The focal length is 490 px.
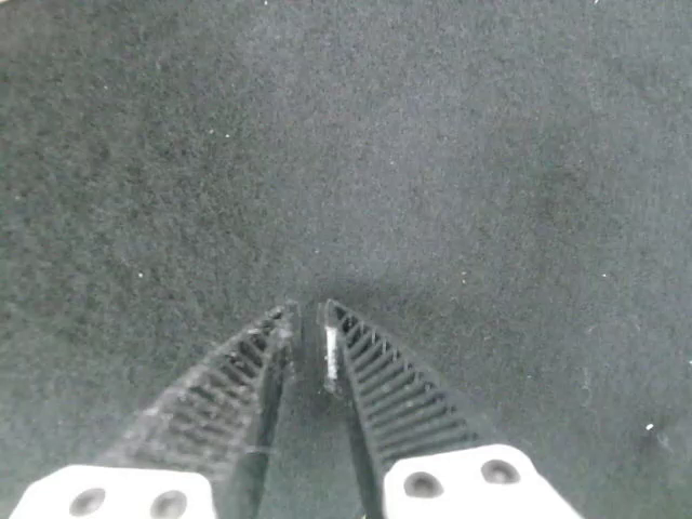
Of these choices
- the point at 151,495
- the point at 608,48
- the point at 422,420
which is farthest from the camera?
the point at 608,48

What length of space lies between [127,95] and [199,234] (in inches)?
1.74

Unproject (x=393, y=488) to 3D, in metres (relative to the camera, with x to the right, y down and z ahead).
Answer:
(0.008, 0.036, 0.076)

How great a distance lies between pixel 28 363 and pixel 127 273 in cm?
3.4

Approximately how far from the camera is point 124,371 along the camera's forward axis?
0.449 ft

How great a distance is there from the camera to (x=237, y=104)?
149mm

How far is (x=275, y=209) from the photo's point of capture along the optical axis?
14.9cm

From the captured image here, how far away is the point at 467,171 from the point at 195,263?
0.306ft

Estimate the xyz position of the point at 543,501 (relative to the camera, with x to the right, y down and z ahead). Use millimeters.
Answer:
(31, 37, 74)

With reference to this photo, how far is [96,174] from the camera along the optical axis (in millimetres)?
138

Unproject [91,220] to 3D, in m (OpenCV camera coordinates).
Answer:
(-0.069, -0.009, 0.137)

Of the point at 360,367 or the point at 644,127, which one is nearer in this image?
the point at 360,367

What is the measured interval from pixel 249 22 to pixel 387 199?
69 millimetres

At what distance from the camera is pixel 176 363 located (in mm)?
140

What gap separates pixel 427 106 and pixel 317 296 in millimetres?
73

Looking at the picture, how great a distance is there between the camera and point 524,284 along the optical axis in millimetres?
167

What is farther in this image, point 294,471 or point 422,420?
point 294,471

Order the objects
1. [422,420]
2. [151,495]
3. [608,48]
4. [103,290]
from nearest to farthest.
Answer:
[151,495], [422,420], [103,290], [608,48]

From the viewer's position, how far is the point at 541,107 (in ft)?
0.566

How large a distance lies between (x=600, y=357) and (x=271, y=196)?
12.6cm

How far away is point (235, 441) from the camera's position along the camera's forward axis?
0.087 metres

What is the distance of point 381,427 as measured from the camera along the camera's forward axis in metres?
0.092

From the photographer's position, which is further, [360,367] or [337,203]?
[337,203]
